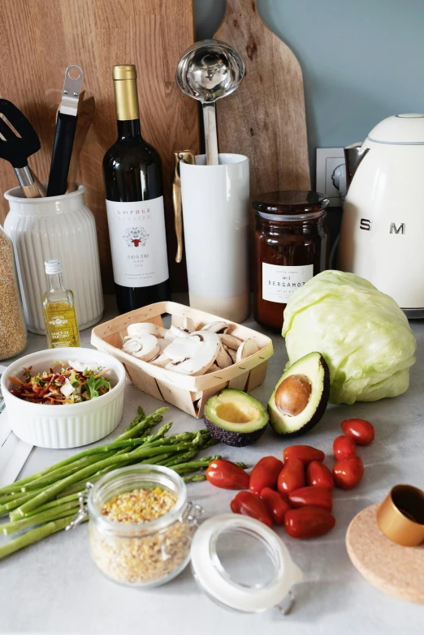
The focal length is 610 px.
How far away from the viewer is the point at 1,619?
0.63 meters

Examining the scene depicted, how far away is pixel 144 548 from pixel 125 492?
0.30 feet

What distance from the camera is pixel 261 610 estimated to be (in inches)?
23.3

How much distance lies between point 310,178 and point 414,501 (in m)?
0.83

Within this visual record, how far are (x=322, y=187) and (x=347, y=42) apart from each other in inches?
11.5

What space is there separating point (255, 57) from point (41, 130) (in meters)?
0.48

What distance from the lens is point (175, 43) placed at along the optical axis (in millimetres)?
1225

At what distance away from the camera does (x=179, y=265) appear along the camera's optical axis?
1.41 meters

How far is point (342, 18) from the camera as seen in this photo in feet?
3.97

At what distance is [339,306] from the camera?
97 centimetres

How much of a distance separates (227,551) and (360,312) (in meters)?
0.44

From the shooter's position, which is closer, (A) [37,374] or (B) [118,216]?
(A) [37,374]

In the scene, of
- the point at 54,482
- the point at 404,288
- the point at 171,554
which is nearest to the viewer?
the point at 171,554

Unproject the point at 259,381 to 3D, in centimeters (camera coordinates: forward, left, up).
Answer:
(104, -8, -11)

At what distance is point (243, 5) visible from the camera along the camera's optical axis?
1198mm

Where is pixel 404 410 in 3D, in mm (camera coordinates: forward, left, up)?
(964, -305, -148)

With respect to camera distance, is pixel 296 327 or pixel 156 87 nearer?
pixel 296 327

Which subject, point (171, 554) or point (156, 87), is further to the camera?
point (156, 87)

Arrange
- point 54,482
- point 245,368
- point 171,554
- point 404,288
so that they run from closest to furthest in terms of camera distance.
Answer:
point 171,554, point 54,482, point 245,368, point 404,288

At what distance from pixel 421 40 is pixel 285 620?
110 centimetres

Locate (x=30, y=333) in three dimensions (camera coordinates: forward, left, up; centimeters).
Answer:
(128, 38, -3)

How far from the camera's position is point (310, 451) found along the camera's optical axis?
2.69 feet

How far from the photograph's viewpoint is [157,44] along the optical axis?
123 cm
